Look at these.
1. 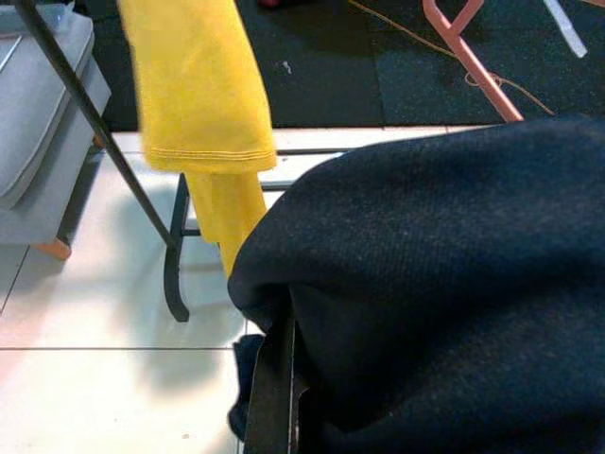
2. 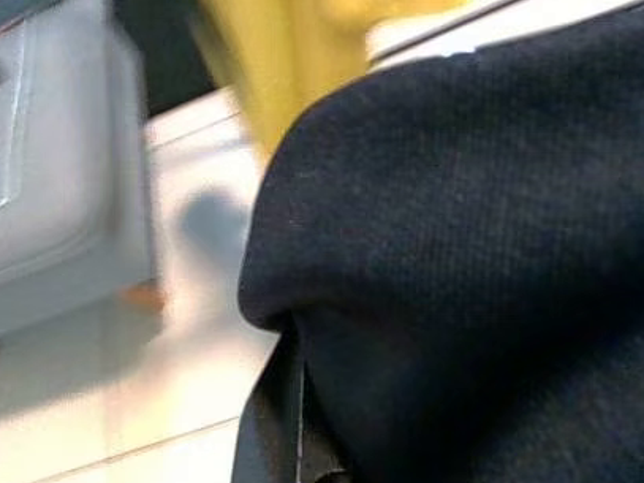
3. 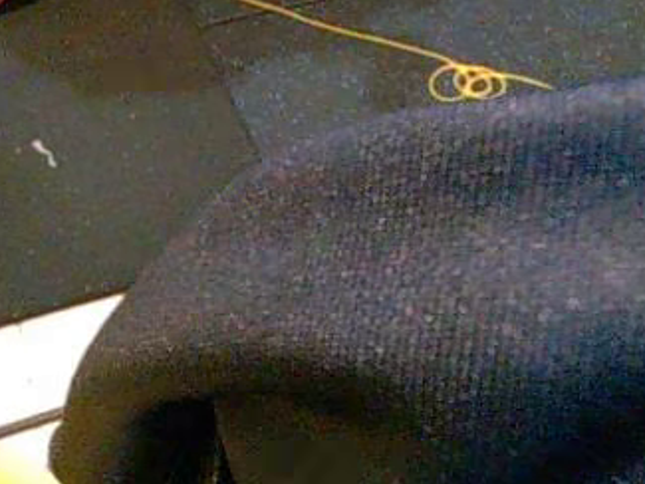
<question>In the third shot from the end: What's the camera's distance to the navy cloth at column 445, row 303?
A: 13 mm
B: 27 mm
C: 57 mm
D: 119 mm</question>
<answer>C</answer>
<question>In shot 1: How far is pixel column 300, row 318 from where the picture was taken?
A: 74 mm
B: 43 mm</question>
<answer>A</answer>
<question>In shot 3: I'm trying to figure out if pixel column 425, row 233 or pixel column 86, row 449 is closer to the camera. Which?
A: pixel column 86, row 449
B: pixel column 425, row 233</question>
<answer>B</answer>
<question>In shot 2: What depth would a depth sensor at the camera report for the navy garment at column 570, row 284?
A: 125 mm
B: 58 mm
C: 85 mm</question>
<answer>B</answer>
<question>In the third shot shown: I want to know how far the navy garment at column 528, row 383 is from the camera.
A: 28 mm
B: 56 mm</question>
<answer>B</answer>
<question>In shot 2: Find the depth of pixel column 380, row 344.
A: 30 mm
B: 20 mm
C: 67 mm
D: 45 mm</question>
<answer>C</answer>
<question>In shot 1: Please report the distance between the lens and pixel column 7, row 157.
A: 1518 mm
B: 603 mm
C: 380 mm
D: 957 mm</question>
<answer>B</answer>
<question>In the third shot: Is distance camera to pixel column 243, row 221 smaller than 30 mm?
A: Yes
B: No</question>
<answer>B</answer>
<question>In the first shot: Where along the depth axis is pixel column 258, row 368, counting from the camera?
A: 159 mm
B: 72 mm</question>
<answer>B</answer>
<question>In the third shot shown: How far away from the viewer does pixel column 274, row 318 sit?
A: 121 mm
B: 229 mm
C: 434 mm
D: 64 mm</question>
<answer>D</answer>
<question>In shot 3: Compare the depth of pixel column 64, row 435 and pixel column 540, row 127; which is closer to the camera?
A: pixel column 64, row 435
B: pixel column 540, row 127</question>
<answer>B</answer>
